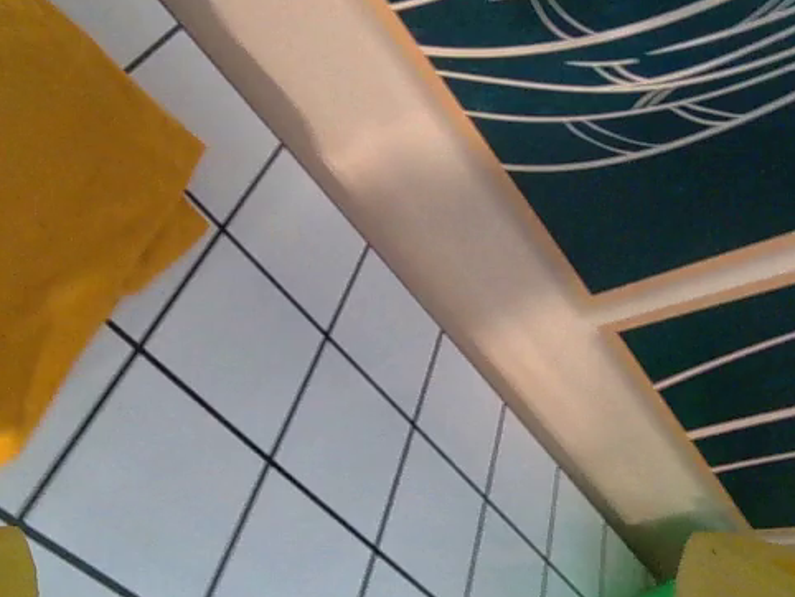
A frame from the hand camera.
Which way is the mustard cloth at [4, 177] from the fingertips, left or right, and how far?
It's 0.148 metres to the left.
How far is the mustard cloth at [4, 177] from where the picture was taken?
That's 0.275 metres.
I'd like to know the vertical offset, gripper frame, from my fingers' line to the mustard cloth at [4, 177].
Should be 0.006 metres up.
